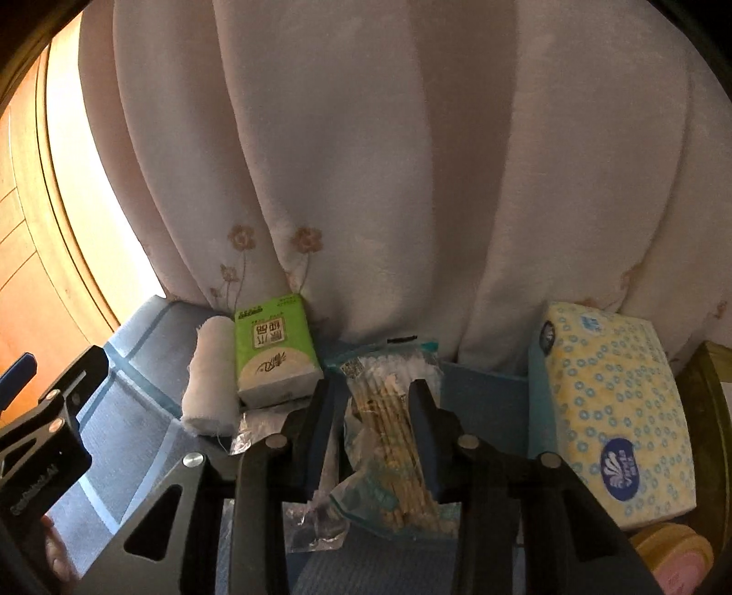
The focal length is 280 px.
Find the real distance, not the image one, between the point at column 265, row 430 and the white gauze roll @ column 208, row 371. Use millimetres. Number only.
51
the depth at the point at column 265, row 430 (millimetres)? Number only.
129
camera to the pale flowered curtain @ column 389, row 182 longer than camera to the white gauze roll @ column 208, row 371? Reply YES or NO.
NO
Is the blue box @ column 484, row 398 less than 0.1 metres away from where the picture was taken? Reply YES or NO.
NO
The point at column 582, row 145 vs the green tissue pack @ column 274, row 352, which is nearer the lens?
point at column 582, row 145
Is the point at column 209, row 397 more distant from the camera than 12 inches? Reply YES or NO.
NO
